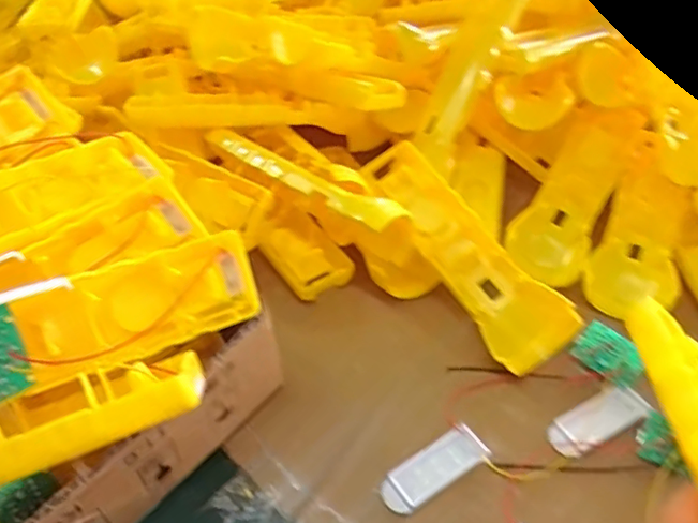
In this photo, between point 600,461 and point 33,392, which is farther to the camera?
point 600,461

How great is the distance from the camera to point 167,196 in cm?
31.3

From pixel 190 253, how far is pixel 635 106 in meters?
0.34

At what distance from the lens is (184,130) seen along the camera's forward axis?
0.41 metres

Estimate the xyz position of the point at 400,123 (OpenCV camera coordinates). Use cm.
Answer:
(4.0, -10.7, 46.8)

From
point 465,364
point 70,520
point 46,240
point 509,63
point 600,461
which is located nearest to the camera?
point 70,520

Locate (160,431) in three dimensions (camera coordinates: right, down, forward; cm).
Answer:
(-8.1, 7.3, 25.9)

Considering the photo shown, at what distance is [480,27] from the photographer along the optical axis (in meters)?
0.44

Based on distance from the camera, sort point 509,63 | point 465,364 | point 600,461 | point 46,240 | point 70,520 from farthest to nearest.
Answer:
point 509,63
point 465,364
point 600,461
point 46,240
point 70,520

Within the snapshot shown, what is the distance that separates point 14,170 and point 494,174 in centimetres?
31.3

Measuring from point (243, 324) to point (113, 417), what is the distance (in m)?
0.08

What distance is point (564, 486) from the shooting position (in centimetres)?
30.3

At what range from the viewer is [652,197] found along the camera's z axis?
41.4 cm

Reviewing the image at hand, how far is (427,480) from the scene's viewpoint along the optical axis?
0.30 meters

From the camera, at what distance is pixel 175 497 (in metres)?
0.30

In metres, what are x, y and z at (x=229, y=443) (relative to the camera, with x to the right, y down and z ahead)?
(-0.063, 0.096, 0.321)

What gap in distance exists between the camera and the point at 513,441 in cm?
31.7

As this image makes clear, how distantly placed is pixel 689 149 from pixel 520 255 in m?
0.14

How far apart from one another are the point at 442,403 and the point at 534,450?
2.09 inches

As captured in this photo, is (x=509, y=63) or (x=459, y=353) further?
(x=509, y=63)

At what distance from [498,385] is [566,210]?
141 mm

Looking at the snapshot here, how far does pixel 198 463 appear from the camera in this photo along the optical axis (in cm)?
30.7

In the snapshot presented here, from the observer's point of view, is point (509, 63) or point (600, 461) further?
point (509, 63)
